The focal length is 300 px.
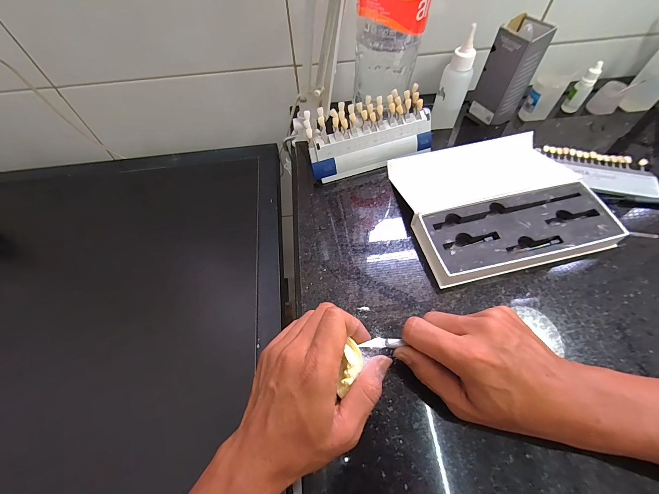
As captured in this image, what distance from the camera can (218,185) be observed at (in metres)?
0.839

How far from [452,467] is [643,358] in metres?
0.211

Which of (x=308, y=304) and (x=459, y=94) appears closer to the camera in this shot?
(x=308, y=304)

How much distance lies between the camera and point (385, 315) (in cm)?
31.6

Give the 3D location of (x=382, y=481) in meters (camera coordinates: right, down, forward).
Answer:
(0.043, 0.190, 0.243)

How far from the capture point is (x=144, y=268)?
70.1cm

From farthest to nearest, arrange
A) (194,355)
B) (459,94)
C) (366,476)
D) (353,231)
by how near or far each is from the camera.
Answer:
1. (194,355)
2. (459,94)
3. (353,231)
4. (366,476)

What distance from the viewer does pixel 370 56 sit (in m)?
0.376

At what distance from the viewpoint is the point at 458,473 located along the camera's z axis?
0.243 meters

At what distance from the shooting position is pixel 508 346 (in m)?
0.224

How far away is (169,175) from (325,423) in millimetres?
723

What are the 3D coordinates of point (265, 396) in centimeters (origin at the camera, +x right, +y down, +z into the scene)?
(-5.1, 11.9, 23.8)

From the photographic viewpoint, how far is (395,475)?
0.805ft

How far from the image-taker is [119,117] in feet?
1.910

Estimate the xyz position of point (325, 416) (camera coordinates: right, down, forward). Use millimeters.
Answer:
(-3, 126, 222)

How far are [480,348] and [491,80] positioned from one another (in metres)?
0.402

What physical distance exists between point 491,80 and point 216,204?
0.700m

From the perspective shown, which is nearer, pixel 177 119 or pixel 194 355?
pixel 177 119

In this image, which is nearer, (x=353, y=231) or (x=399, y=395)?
(x=399, y=395)

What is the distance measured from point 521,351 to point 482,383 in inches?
1.53

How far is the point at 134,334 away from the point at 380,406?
24.42 inches

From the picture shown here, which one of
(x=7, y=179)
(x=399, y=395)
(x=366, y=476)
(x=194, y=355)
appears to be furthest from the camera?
(x=194, y=355)

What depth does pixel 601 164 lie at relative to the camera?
1.313ft
